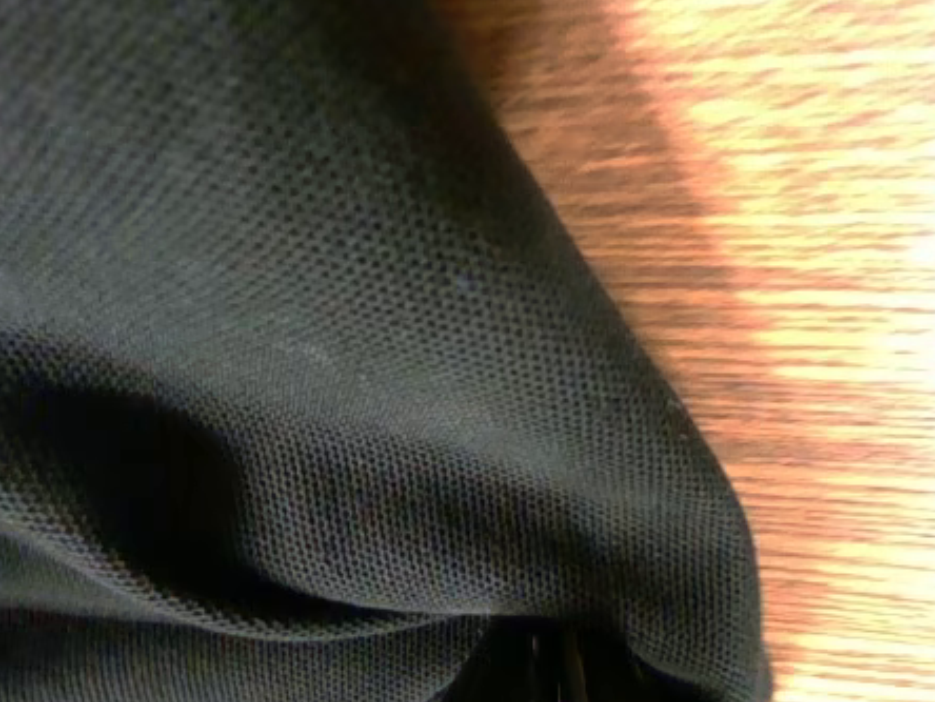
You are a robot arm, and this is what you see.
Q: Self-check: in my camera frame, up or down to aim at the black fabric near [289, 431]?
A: up
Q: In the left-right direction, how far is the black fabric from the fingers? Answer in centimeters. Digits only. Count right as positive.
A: -3.0
